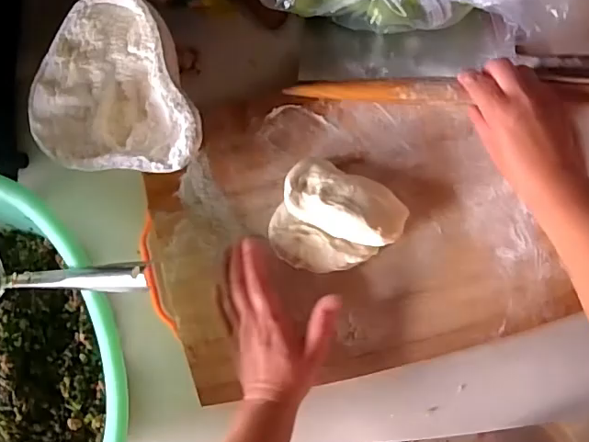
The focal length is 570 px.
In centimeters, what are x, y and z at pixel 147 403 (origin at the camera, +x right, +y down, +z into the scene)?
(-17.4, 21.0, 61.4)

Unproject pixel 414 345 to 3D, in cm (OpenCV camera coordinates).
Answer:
(10.9, 11.6, 50.3)

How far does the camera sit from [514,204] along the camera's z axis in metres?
0.493

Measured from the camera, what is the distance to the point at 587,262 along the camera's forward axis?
13.79 inches

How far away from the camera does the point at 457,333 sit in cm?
49.7

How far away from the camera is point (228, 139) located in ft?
1.775

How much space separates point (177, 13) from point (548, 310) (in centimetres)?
47.9

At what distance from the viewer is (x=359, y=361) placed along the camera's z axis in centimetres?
50.8

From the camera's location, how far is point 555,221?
384mm

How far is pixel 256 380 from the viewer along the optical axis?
1.557ft

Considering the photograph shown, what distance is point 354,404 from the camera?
54.9 centimetres

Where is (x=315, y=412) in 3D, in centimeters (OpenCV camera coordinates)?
(1.8, 20.1, 56.9)

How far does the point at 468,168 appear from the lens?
1.645 feet
